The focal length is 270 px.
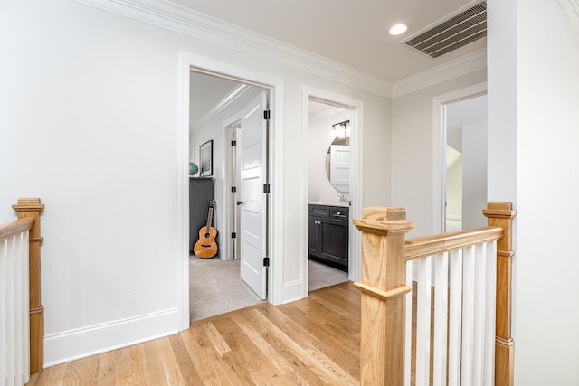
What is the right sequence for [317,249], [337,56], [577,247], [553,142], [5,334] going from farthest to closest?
[317,249] > [337,56] > [577,247] > [553,142] > [5,334]

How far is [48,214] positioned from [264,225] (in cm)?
161

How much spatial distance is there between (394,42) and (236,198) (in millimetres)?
2879

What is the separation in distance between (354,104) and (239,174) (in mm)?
1990

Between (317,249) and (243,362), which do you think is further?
(317,249)

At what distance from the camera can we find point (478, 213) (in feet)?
12.9

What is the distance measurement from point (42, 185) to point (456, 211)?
621cm

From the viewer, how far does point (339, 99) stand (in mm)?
2992

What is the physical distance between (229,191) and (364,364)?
11.6 feet

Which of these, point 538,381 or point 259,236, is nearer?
point 538,381

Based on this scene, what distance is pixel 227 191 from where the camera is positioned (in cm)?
413

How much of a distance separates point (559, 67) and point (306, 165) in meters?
1.98

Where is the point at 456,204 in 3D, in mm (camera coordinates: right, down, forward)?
(3339, 235, 5398)

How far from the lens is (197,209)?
4492mm

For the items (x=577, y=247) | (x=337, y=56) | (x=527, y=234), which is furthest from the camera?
(x=337, y=56)

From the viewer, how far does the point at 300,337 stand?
6.54 feet

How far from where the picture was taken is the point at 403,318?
0.84 metres

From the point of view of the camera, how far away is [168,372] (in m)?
1.60

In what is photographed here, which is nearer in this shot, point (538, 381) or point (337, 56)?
point (538, 381)

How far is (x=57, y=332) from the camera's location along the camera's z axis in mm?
1693

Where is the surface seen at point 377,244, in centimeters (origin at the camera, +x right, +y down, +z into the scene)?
(26, 15, 80)

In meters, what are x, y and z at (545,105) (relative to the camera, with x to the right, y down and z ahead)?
(1.56, -0.53, 1.64)

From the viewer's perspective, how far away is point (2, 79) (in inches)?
61.4
